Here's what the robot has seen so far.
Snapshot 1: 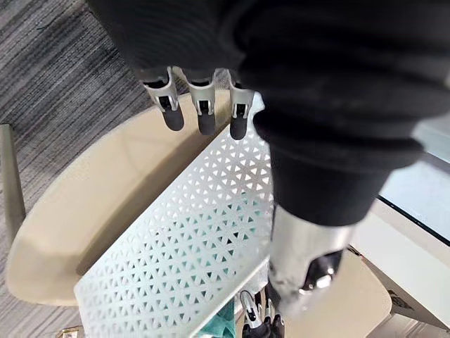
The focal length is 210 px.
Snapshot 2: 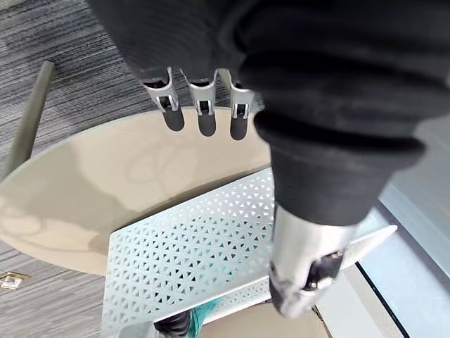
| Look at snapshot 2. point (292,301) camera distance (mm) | 88 |
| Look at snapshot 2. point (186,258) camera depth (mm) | 247 |
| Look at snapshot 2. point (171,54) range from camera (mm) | 63 |
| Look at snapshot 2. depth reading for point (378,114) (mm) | 44 |
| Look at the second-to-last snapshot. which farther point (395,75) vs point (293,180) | point (293,180) |
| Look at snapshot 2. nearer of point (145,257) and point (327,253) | point (327,253) |
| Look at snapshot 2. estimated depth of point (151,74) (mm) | 78 |
